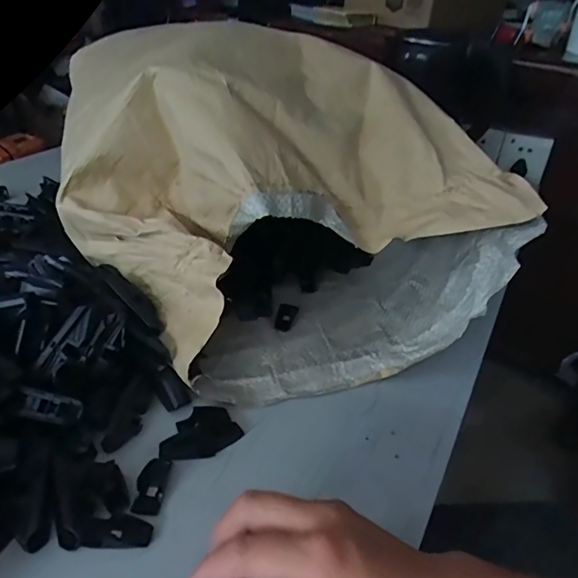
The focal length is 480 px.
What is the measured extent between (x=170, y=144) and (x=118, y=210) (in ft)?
0.280

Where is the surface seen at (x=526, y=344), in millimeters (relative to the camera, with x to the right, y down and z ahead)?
(561, 131, 1128)

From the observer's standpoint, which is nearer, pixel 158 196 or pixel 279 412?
pixel 279 412

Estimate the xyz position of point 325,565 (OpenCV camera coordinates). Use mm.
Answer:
(17, 131, 226)

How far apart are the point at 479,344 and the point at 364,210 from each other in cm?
16.2

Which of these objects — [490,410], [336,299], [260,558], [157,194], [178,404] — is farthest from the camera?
[490,410]

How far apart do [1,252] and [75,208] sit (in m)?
0.159

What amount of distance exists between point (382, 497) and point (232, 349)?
19.0 centimetres

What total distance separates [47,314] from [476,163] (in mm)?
396

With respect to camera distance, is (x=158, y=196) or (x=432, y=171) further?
(x=158, y=196)

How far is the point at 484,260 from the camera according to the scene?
1.459 ft

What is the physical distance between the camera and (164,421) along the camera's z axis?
38.8 centimetres

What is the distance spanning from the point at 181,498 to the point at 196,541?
0.032 meters

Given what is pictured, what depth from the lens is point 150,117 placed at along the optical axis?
43.0 centimetres

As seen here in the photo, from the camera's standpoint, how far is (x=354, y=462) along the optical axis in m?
0.376

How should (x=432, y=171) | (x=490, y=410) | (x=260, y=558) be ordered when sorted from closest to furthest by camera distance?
(x=260, y=558), (x=432, y=171), (x=490, y=410)

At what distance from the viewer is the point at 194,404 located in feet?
1.289

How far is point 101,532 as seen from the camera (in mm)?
305

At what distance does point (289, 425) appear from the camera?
0.395 meters

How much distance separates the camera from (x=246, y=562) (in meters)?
0.230

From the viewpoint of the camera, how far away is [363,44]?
0.877m

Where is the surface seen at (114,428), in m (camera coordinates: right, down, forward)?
(-0.134, 0.107, 0.367)
